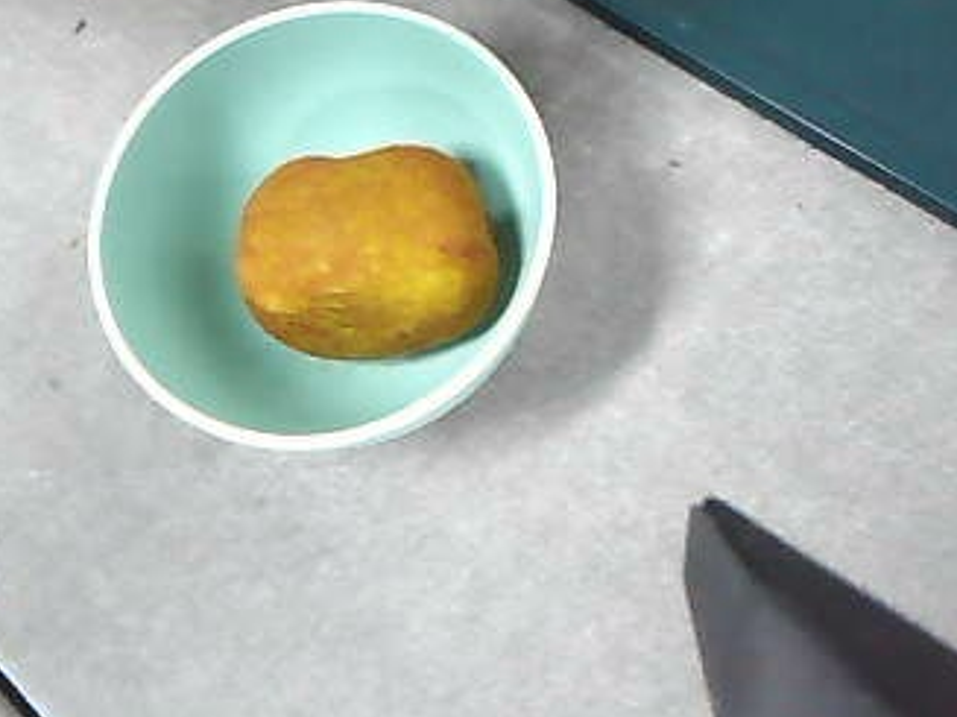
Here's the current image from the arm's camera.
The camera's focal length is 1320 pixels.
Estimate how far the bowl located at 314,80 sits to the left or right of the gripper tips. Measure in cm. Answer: left by 0.6
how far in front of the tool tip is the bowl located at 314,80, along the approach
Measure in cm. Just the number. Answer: 25.5
